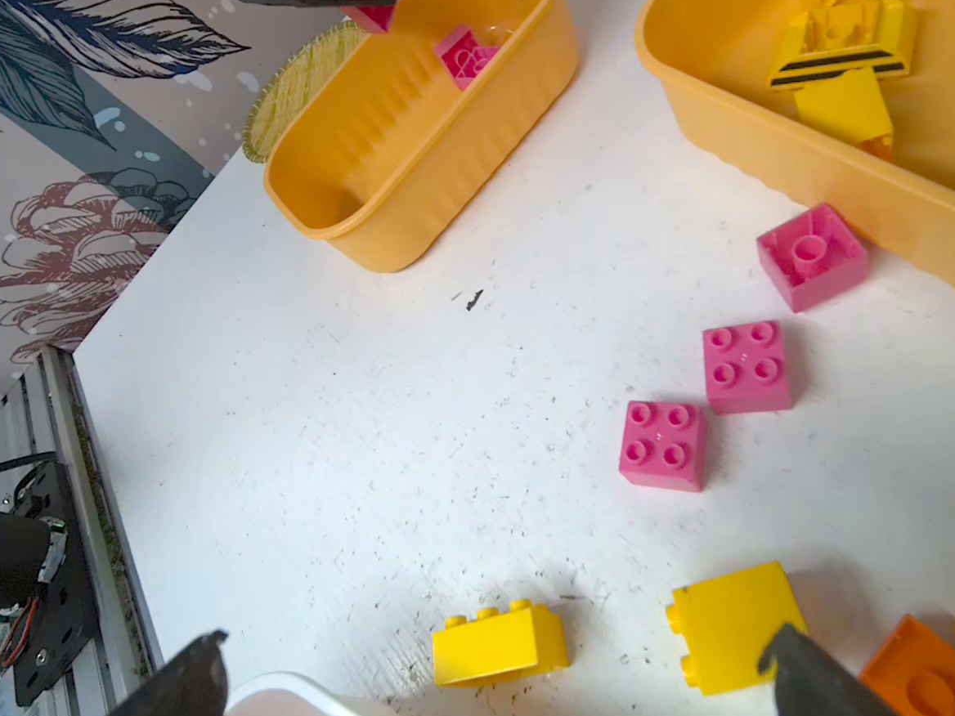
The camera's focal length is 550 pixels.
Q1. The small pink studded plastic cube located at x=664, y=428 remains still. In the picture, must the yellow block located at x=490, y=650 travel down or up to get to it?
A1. up

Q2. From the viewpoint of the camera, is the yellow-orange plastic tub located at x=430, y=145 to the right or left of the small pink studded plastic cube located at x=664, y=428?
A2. left

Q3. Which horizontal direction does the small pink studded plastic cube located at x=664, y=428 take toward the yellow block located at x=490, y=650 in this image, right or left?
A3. left

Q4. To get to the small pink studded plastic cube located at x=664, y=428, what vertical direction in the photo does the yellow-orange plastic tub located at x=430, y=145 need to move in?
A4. down

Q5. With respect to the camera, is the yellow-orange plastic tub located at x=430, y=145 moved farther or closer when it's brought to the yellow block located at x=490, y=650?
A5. closer

